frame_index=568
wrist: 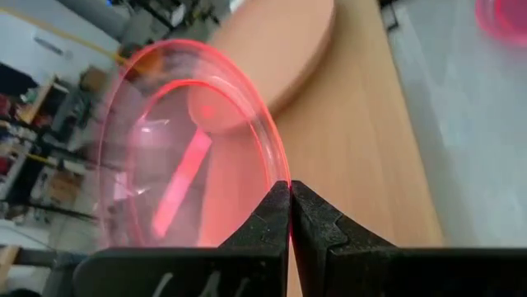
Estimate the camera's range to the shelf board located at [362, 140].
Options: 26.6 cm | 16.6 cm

16.6 cm

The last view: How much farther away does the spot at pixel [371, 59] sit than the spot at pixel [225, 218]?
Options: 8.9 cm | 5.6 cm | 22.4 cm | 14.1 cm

5.6 cm

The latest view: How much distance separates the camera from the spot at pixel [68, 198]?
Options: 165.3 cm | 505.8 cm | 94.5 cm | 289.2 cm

289.2 cm

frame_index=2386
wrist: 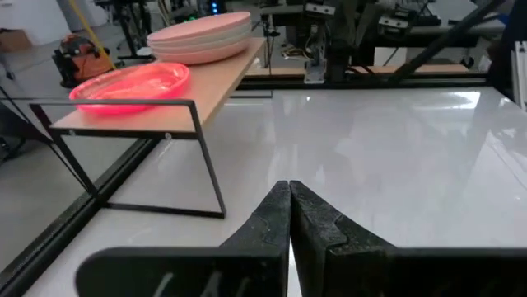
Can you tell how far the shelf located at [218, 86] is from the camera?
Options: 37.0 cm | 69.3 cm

37.0 cm

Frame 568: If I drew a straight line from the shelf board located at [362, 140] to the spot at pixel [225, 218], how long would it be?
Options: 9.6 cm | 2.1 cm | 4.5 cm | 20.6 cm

9.6 cm

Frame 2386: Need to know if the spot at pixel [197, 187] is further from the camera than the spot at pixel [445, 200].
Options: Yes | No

Yes

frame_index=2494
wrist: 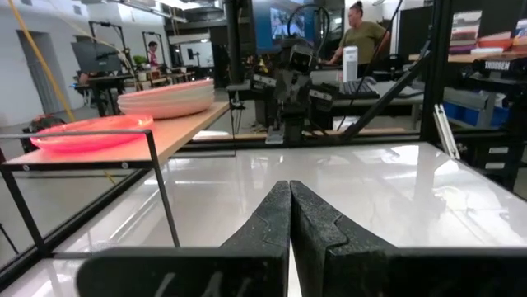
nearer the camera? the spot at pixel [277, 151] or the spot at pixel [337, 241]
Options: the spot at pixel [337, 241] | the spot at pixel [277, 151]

the spot at pixel [337, 241]

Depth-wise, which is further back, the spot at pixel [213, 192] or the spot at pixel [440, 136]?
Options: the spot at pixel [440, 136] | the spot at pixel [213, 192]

the spot at pixel [440, 136]

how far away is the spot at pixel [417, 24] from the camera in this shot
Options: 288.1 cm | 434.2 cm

288.1 cm

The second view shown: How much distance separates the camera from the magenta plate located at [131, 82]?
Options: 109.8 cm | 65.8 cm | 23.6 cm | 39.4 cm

39.4 cm

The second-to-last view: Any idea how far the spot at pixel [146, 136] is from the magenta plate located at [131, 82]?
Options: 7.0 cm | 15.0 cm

15.0 cm

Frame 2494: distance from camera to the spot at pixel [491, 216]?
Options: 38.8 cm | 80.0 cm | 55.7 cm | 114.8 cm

38.8 cm

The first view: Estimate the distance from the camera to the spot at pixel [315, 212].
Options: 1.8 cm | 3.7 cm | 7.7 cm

7.7 cm

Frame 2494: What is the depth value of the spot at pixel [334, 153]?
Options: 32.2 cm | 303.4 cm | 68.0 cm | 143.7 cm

68.0 cm

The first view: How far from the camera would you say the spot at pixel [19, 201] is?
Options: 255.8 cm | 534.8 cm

255.8 cm

